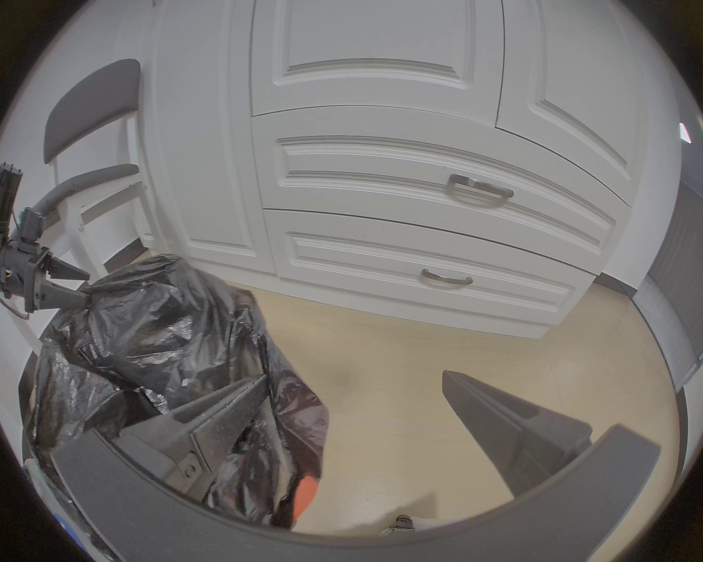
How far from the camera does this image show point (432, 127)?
214 mm

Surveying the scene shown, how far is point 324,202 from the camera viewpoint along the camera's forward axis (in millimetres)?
329

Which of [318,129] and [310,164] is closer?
[318,129]

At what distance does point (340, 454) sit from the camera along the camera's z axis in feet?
0.826

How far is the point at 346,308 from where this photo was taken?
0.508 meters

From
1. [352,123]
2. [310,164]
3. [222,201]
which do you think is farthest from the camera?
[222,201]

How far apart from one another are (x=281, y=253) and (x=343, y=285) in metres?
0.167

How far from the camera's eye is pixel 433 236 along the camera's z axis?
32.1 centimetres

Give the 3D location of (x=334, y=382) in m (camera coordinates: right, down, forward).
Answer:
(-0.034, 0.205, 0.357)

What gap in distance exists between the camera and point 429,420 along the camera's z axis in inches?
11.59

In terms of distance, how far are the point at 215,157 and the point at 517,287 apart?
0.707 metres

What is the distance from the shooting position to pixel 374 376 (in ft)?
1.215

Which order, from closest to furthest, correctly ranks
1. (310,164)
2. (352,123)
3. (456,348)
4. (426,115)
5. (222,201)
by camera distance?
(426,115), (352,123), (310,164), (222,201), (456,348)

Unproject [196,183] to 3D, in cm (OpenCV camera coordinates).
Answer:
(-38.3, -24.1, 35.3)

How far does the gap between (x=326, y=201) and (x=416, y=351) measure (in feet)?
1.238

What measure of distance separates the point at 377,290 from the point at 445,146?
12.27 inches

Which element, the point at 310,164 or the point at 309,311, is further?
the point at 309,311

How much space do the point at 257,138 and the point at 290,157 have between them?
7.8 cm

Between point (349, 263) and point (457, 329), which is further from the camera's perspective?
point (457, 329)

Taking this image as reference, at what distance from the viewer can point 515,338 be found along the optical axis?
1.418 ft

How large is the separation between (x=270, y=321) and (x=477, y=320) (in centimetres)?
53.3

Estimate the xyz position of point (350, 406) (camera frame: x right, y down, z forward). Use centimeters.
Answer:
(-0.2, 23.7, 32.1)

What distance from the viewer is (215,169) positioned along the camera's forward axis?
325 mm
